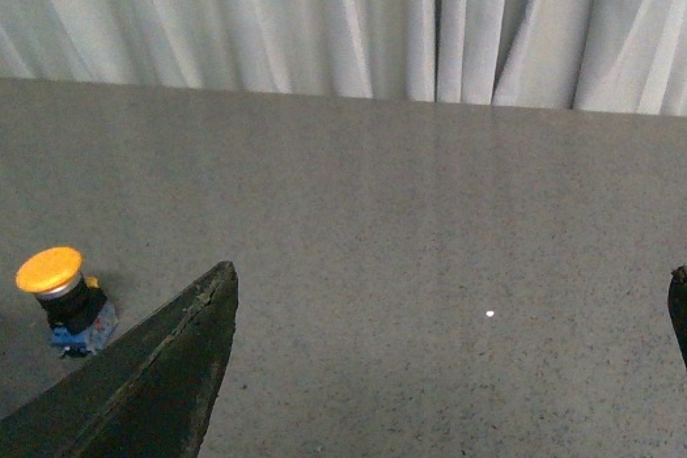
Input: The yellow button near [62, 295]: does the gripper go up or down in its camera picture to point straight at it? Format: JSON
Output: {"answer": "down"}
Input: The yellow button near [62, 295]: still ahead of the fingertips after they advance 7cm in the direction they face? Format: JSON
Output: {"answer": true}
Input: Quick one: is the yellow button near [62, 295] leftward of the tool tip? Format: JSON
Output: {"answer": true}
